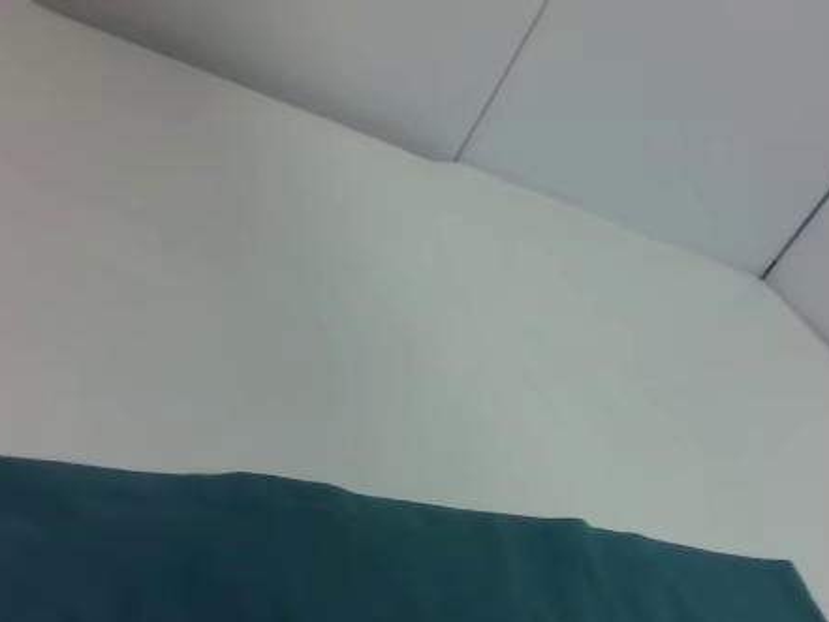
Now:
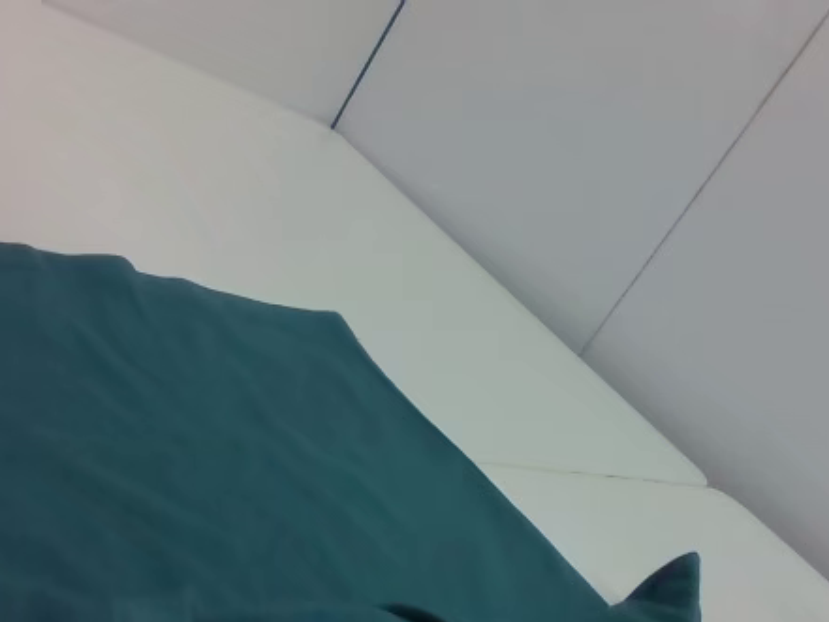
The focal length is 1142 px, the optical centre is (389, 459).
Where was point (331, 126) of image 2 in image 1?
[762, 277]
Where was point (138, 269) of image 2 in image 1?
[592, 525]
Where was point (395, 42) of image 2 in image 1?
out of view
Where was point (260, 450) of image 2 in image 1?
out of view
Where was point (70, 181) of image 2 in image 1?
[526, 407]
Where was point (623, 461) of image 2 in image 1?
out of view
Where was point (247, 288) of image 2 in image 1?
[694, 529]
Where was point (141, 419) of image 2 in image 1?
out of view
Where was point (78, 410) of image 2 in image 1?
out of view
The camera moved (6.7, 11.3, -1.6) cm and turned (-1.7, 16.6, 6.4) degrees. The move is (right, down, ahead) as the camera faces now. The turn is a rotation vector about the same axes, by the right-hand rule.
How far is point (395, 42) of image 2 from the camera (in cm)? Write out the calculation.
Match in image 1: out of view, so can't triangulate
Depth ≈ 117.3 cm
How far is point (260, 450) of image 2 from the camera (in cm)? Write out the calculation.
Match in image 1: out of view, so can't triangulate
Depth ≈ 51.5 cm
